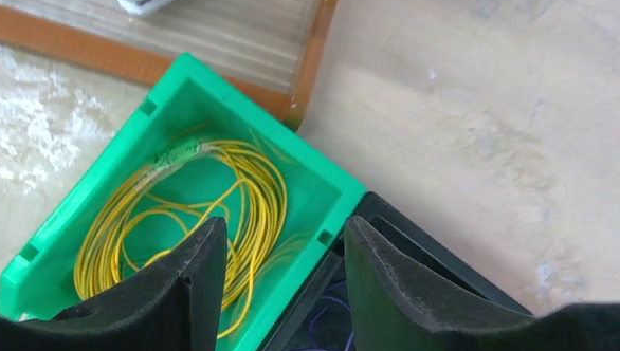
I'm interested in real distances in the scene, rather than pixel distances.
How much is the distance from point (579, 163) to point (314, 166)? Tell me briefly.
24.4 centimetres or so.
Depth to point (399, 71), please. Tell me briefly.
34.2 centimetres from the camera.
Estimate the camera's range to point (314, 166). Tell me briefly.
24.3 centimetres or so.
